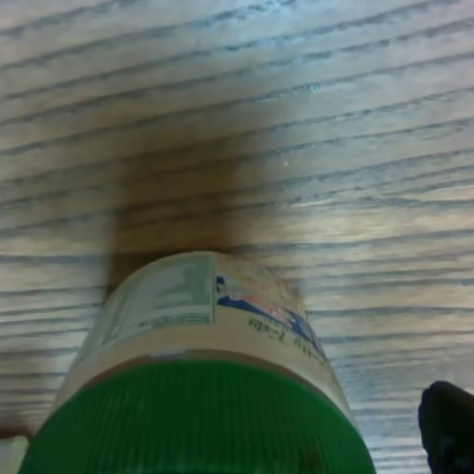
How much lateral travel brings the tool tip in line with the green-lidded jar?
1 millimetre to the left
Estimate how far from the lens the green-lidded jar is.
1: 62 millimetres
2: 18 millimetres
3: 10 millimetres
4: 34 millimetres
1: 62 millimetres
